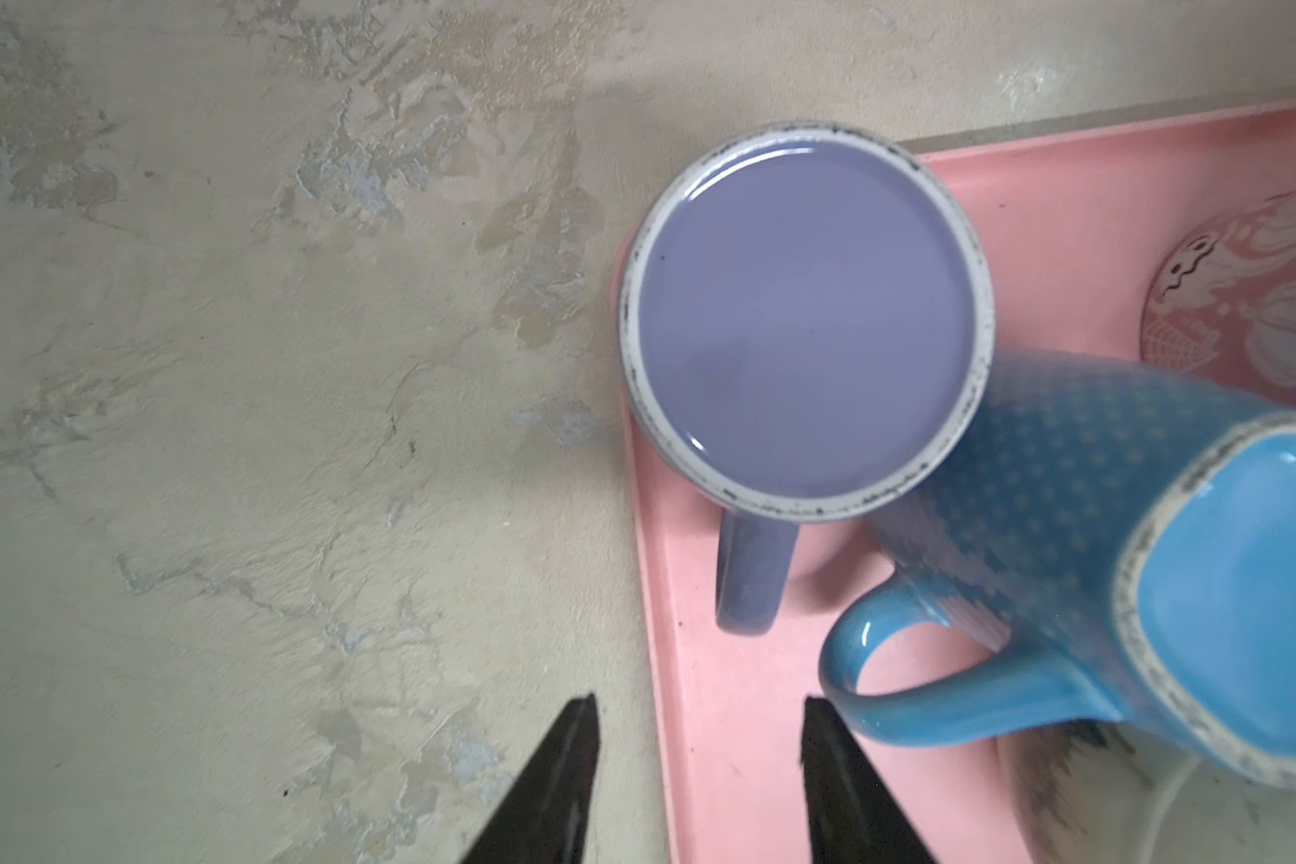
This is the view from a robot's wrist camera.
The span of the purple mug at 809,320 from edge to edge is 7.3 cm.
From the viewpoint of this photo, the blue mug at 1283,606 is 8.3 cm away.
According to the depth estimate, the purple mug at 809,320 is 10.8 cm from the camera.
